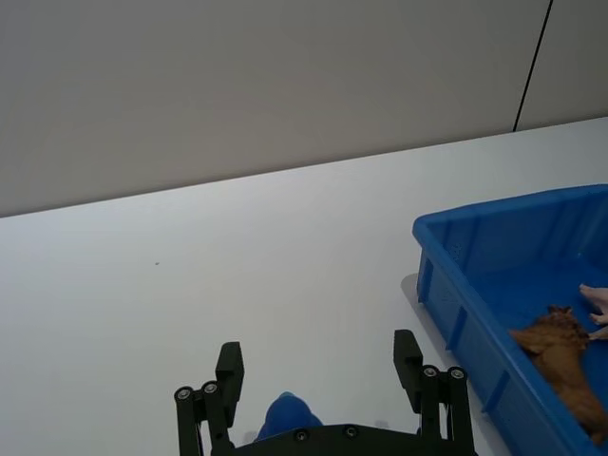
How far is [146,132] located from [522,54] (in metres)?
0.479

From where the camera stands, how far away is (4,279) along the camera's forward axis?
1.070 ft

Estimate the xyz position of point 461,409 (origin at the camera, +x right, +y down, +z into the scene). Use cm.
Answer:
(5.9, 7.2, 14.2)

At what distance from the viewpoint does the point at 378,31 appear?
42.2 cm

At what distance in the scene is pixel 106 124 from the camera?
1.318 feet

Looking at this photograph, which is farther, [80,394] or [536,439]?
[80,394]

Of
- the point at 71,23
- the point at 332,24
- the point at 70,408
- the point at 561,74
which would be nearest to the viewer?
the point at 70,408

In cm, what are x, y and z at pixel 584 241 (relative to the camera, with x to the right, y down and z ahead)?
(23.7, 1.6, 31.4)

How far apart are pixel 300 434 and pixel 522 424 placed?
14.5 cm

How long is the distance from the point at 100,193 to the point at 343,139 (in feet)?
1.001

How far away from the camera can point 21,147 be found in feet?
1.279

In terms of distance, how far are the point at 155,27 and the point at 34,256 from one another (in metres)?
0.250

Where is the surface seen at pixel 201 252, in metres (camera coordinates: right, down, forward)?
(-0.099, 0.028, 0.357)

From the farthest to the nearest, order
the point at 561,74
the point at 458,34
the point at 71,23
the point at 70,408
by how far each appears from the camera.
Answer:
the point at 561,74 → the point at 458,34 → the point at 71,23 → the point at 70,408

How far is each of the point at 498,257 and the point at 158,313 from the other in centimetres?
27.9

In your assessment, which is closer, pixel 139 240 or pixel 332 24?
pixel 139 240

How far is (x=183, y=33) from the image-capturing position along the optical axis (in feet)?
1.229

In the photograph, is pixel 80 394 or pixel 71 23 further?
pixel 71 23

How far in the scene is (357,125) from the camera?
0.483 meters

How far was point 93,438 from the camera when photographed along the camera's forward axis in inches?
8.91

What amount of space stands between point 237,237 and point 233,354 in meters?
0.213

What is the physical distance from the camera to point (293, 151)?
18.87 inches

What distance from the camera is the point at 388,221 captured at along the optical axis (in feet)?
1.277
